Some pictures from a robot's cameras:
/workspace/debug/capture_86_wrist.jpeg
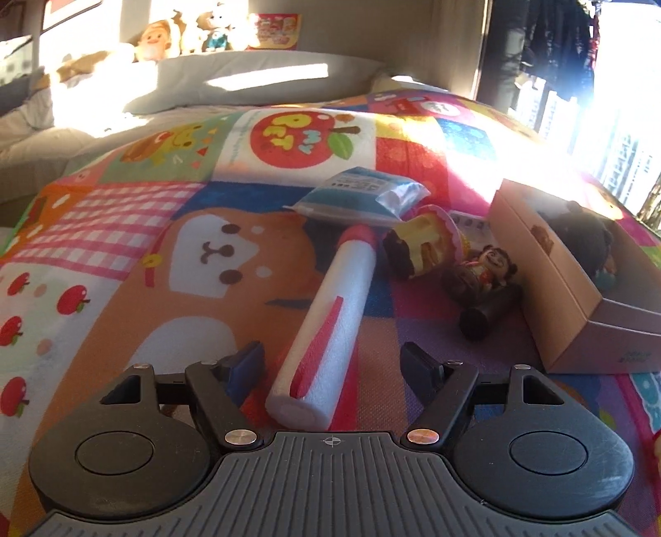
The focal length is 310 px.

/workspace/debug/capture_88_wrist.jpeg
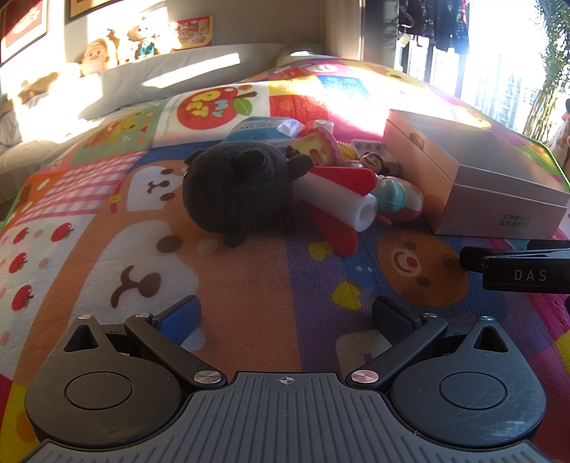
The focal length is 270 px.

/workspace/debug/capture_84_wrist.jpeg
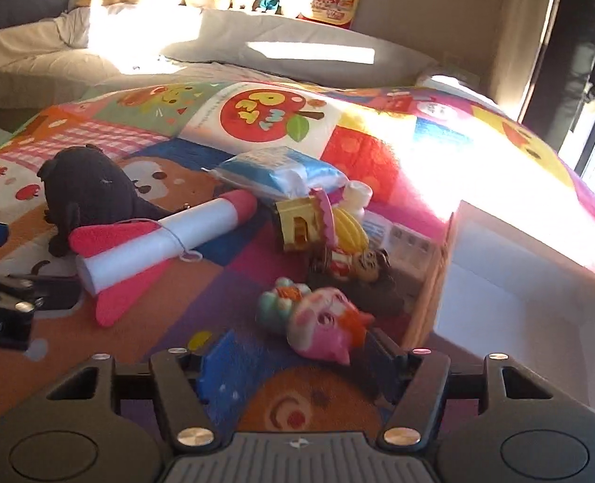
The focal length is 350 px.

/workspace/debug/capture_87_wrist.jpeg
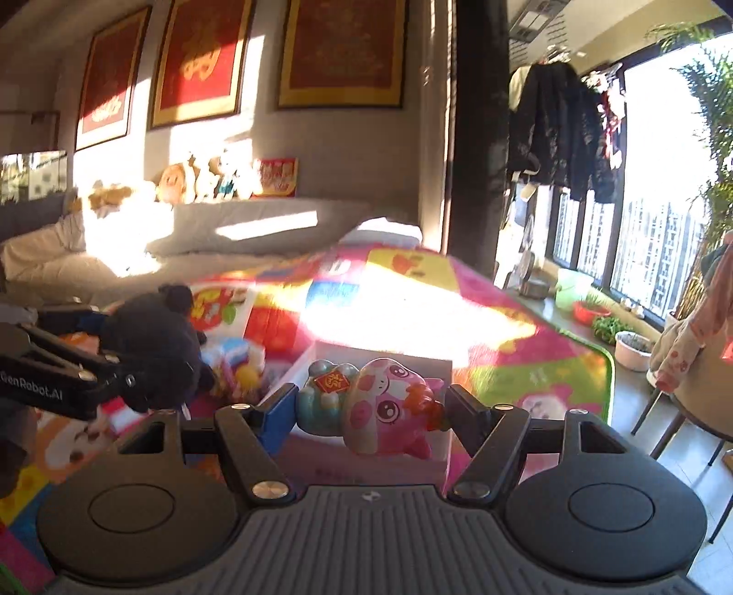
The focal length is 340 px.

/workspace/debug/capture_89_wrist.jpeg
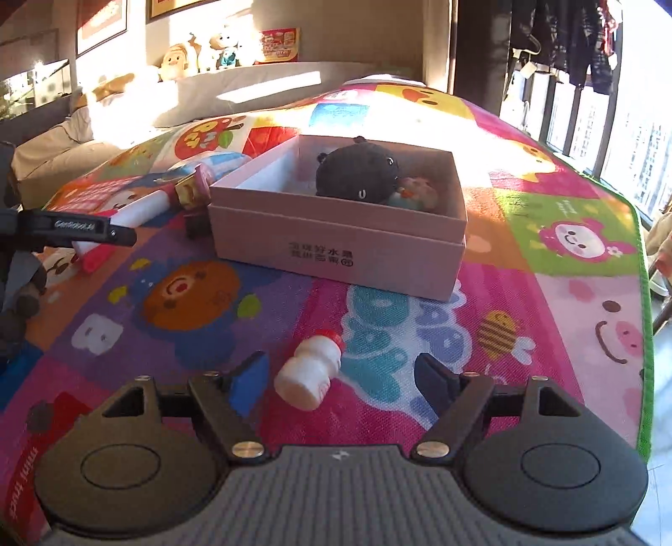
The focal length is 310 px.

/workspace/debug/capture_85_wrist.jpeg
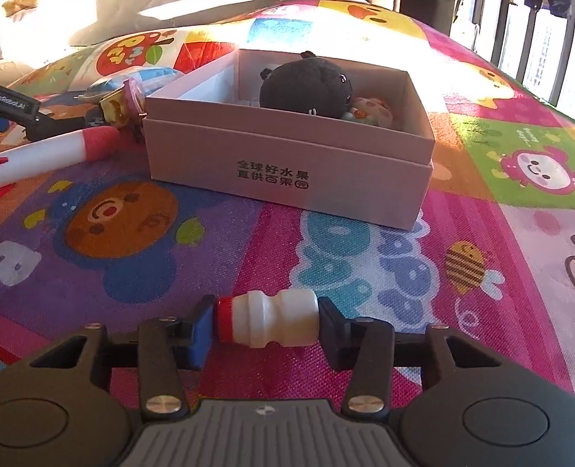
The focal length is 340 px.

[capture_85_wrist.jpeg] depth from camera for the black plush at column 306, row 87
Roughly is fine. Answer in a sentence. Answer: Along the camera's viewing axis, the black plush at column 306, row 87 is 29 cm out.
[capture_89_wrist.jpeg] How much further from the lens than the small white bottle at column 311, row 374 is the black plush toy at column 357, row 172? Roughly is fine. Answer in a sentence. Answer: Subtracting the depth of the small white bottle at column 311, row 374 from that of the black plush toy at column 357, row 172 gives 17 cm.
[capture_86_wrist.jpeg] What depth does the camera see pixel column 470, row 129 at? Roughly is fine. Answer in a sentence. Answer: From where the picture was taken, pixel column 470, row 129 is about 43 cm away.
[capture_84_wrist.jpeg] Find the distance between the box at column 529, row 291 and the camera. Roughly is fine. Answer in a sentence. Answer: The distance from the camera to the box at column 529, row 291 comes out to 30 cm.
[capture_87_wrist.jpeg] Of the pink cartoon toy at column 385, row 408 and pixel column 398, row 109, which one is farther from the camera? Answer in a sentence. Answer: As for pixel column 398, row 109 and the pink cartoon toy at column 385, row 408, the farther away is pixel column 398, row 109.
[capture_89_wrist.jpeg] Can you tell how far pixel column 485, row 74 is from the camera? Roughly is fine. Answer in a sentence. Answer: Along the camera's viewing axis, pixel column 485, row 74 is 103 cm out.
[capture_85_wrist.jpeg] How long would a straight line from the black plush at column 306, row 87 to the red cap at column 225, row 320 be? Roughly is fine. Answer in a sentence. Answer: Between the black plush at column 306, row 87 and the red cap at column 225, row 320, the distance is 24 cm.
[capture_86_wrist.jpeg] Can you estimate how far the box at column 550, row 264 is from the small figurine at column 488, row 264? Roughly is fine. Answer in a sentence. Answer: In the real scene, the small figurine at column 488, row 264 and the box at column 550, row 264 are separated by 5 cm, point to point.
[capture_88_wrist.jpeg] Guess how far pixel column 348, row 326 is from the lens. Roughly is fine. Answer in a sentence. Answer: The z-distance from the camera to pixel column 348, row 326 is 15 cm.
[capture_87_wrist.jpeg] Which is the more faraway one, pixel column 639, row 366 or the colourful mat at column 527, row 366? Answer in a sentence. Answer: Of pixel column 639, row 366 and the colourful mat at column 527, row 366, the one sitting further away is pixel column 639, row 366.
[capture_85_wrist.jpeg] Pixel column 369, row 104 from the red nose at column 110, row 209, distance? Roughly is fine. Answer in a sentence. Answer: The actual distance between pixel column 369, row 104 and the red nose at column 110, row 209 is close to 26 cm.
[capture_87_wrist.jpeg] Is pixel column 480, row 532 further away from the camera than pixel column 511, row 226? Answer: no
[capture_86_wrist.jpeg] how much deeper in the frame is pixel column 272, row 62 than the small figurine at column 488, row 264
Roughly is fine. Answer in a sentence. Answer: Subtracting the depth of the small figurine at column 488, row 264 from that of pixel column 272, row 62 gives 90 cm.
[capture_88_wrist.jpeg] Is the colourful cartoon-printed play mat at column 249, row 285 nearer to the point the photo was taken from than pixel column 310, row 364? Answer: no
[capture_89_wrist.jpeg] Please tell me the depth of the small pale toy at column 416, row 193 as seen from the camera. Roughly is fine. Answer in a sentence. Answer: The camera is separated from the small pale toy at column 416, row 193 by 32 cm.
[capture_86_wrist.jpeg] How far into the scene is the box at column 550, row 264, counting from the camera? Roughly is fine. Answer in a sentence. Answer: The distance from the camera to the box at column 550, row 264 is 19 cm.
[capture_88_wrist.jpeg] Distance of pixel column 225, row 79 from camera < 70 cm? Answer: no
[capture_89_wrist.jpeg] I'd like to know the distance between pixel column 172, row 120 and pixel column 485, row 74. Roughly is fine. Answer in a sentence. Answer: As the crow flies, pixel column 172, row 120 to pixel column 485, row 74 is 164 cm.
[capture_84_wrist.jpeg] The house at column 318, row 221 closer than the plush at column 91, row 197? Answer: no
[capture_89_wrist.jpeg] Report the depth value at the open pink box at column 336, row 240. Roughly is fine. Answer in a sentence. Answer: The open pink box at column 336, row 240 has a depth from the camera of 22 cm.
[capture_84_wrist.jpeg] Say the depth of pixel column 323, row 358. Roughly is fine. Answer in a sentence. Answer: Pixel column 323, row 358 appears at a camera distance of 20 cm.
